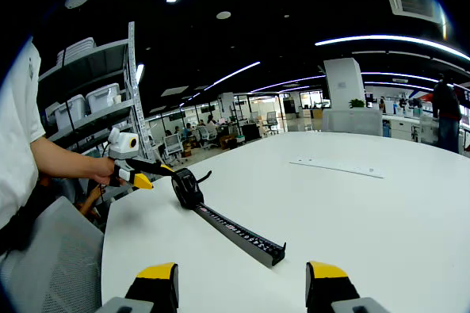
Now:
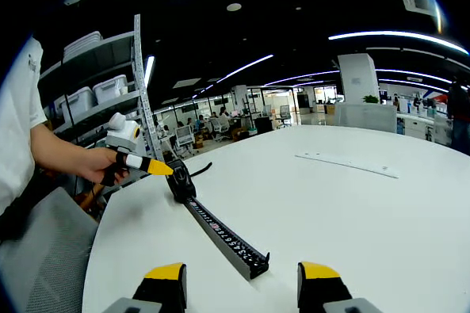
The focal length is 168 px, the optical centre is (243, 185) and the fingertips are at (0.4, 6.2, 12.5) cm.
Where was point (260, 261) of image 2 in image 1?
[279, 250]
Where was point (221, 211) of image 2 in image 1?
[232, 215]
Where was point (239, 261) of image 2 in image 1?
[260, 253]
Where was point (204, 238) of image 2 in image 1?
[221, 238]
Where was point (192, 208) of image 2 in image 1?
[204, 213]
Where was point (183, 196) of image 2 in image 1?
[192, 202]
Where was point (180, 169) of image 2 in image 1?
[189, 177]
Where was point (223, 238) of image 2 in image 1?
[241, 236]
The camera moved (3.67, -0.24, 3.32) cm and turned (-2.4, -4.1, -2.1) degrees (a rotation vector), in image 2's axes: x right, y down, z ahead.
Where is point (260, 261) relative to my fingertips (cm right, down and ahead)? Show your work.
In image 1: (279, 250)
Lens distortion: small
Corrected for the turn = (279, 250) rotated by (2.4, 4.1, 2.1) degrees = (289, 245)
Parallax in x = 289 − 260 = 29 px
Pixels from centre = 289 − 243 = 46 px
Depth = (focal length × move right − pixels from centre × move ahead) ÷ parallax = (168 × 3.67 − 46 × 3.32) ÷ 29 = (616.56 − 152.72) ÷ 29 = 463.84 ÷ 29 = 16.0 cm
Right of the camera ≈ 1.8 cm
Down from the camera ≈ 7.8 cm
From the fingertips = (right, down, depth) − fingertips = (1.8, 7.8, 16.0) − (0.4, 6.2, 12.5) = (1.4, 1.6, 3.5) cm
If I closed now, would that point be between the fingertips? no
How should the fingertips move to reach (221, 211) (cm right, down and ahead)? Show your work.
In image 1: (232, 215)
Lens distortion: small
Corrected for the turn = (232, 215) rotated by (2.4, 4.1, 2.1) degrees = (243, 208)
Parallax in x = 243 − 221 = 22 px
Pixels from centre = 243 − 243 = 0 px
Depth = (focal length × move right − pixels from centre × move ahead) ÷ parallax = (168 × 3.67 − 0 × 3.32) ÷ 22 = (616.56 − 0) ÷ 22 = 616.56 ÷ 22 = 28.0 cm
Right of the camera ≈ -3.7 cm
Down from the camera ≈ 4.5 cm
From the fingertips = (right, down, depth) − fingertips = (-3.7, 4.5, 28.0) − (0.4, 6.2, 12.5) = (-4.1, -1.7, 15.5) cm
If I closed now, would that point be between the fingertips? no
